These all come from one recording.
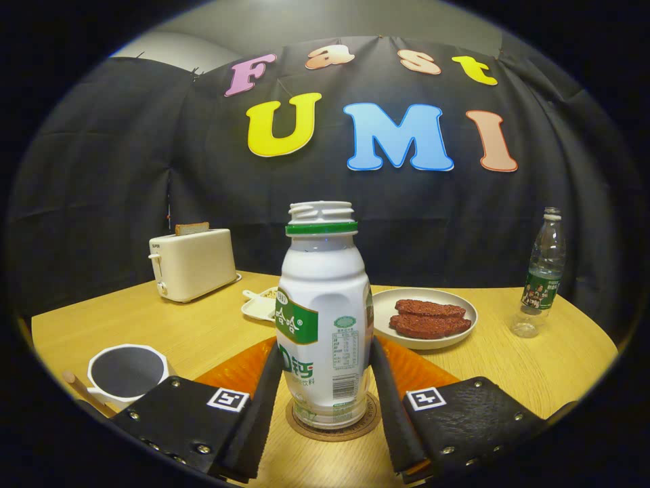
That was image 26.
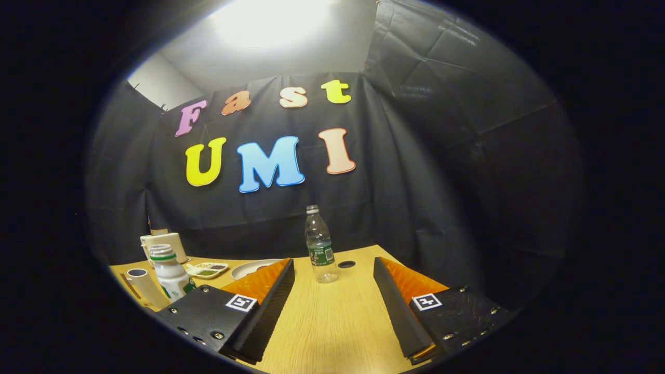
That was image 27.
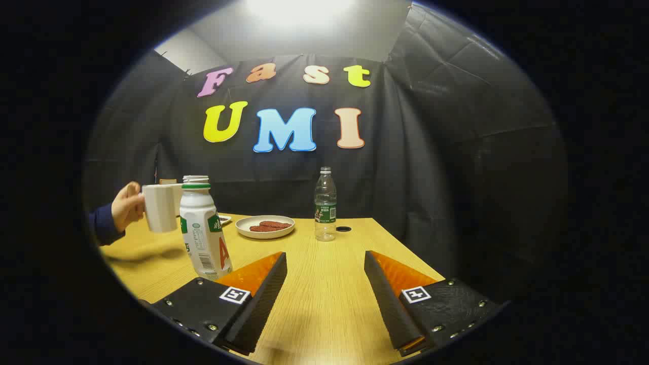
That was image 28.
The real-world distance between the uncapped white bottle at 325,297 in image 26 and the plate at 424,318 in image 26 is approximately 29cm.
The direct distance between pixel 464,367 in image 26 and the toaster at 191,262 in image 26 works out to 61cm.
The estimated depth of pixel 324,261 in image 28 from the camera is 32cm.
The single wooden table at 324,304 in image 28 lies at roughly 17cm from the camera.
